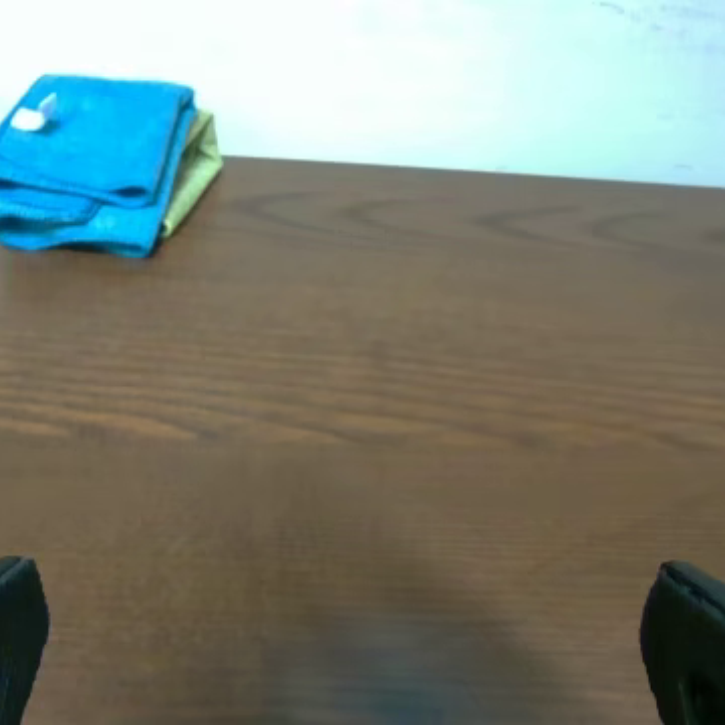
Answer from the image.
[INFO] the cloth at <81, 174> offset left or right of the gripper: 0.172m to the left
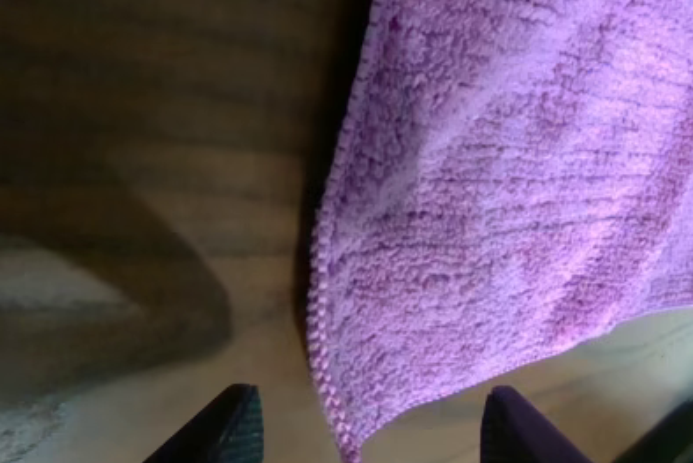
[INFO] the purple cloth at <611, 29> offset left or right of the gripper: 0.059m to the right
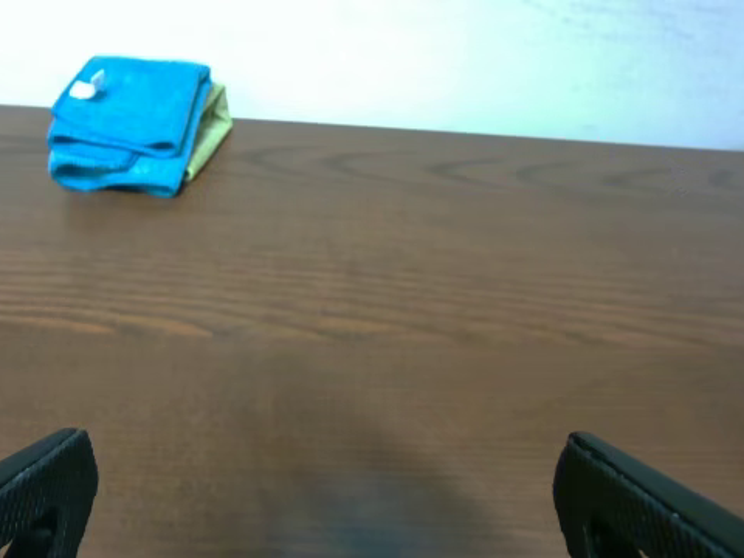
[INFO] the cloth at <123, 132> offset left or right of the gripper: 0.172m to the left
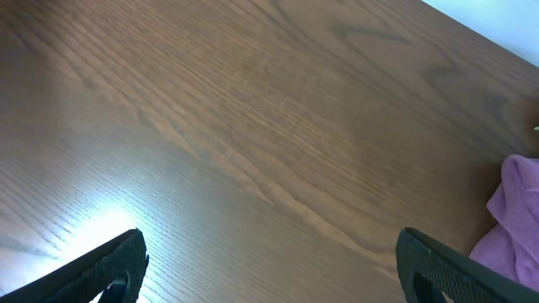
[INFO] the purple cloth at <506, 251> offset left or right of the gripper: 0.283m to the right
